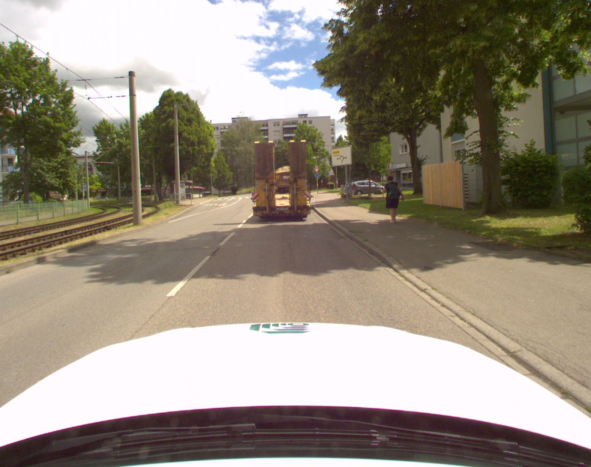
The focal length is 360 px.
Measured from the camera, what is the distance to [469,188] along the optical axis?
53.0 ft

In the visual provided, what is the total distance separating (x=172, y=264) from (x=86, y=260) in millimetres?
2277

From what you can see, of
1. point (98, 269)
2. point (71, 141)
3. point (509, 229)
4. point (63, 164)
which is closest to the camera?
point (98, 269)

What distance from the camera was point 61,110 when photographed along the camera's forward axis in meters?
32.0

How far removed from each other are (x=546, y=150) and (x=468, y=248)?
883 centimetres

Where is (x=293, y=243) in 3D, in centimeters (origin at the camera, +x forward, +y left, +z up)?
(998, 9, -22)

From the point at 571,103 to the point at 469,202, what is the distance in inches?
211

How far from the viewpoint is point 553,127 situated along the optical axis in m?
15.0

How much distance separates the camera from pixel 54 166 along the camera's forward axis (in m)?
36.7

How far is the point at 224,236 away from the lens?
38.0 feet

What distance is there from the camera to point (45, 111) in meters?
29.1

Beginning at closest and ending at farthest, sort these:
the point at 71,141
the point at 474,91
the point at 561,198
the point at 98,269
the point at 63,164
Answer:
1. the point at 98,269
2. the point at 561,198
3. the point at 474,91
4. the point at 71,141
5. the point at 63,164

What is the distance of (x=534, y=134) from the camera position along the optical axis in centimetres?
1577

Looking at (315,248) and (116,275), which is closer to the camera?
(116,275)

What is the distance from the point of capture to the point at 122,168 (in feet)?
202

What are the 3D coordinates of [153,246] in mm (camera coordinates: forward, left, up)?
(9693, 3843, -333)

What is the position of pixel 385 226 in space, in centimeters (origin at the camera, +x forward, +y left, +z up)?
(1219, -291, 28)

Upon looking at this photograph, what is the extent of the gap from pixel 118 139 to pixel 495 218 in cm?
6339

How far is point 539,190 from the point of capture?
1299 centimetres

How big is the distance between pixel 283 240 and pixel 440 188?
31.1 feet

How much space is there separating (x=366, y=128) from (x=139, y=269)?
72.0 ft

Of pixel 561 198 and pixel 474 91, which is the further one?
pixel 474 91

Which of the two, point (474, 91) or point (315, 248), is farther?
point (474, 91)
